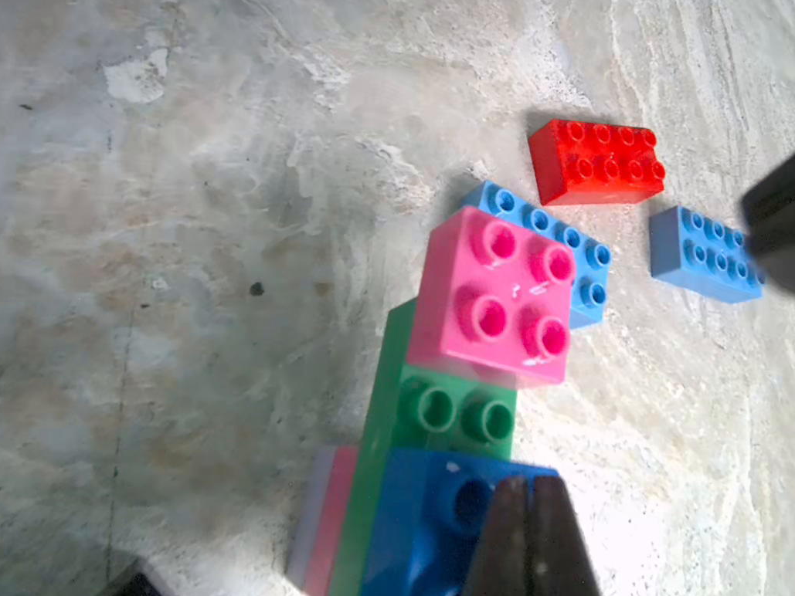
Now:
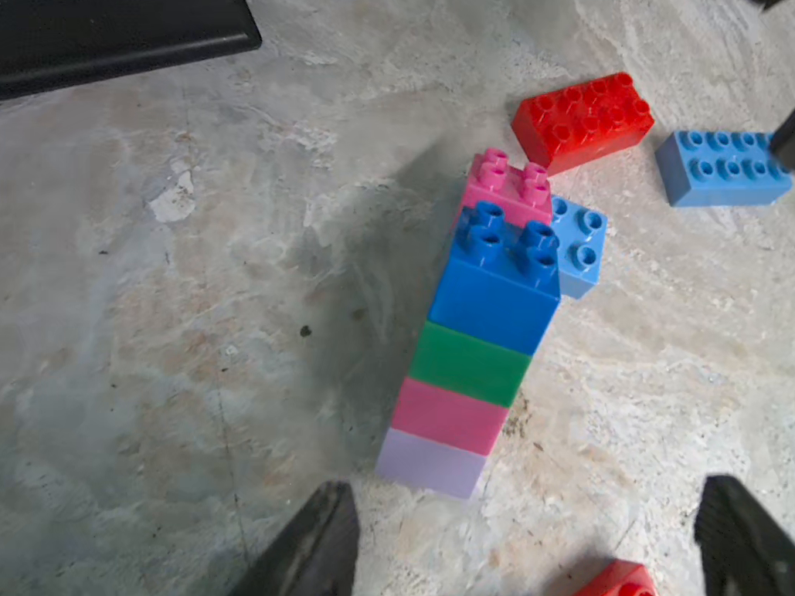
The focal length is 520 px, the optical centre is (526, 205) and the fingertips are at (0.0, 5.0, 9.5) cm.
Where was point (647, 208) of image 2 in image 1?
[631, 270]
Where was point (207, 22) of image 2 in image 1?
out of view
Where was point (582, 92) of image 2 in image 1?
[611, 134]
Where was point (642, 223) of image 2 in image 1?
[623, 284]
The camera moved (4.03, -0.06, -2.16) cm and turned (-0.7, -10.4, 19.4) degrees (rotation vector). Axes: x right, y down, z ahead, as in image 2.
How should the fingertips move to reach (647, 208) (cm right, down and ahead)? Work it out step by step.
Same point in image 1: (631, 270)
Lens distortion: small
Without the rotation = (631, 270) rotated by (0.7, 10.4, -19.4) degrees = (748, 210)
Parallax in x = 748 − 647 = 101 px
Pixels from centre = 748 − 526 = 222 px
Depth = (focal length × move right − pixels from centre × move ahead) / parallax = (520 × 4.03 − 222 × (-2.16)) / 101 = (2095.6 − (-479.52)) / 101 = 2575.12 / 101 = 25.5 cm
Right of the camera = (x − centre x) × depth / focal length = (647 − 526) × 25.5 / 520 = 5.9 cm
Down from the camera = (y − centre y) × depth / focal length = (208 − 205) × 25.5 / 520 = 0.1 cm
Offset = (right, down, depth) − fingertips = (5.9, 0.1, 25.5) − (0.0, 5.0, 9.5) = (5.9, -4.9, 16.0) cm
If I closed now, would that point be between the fingertips? no
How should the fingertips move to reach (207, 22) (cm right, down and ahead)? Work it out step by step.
Same point in image 1: out of view, so can't triangulate
Estimated depth ≈ 21.9 cm
Right of the camera ≈ -13.4 cm
Down from the camera ≈ -7.2 cm
Offset = (right, down, depth) − fingertips = (-13.4, -7.2, 21.9) − (0.0, 5.0, 9.5) = (-13.4, -12.2, 12.4) cm
If I closed now, would that point be between the fingertips? no
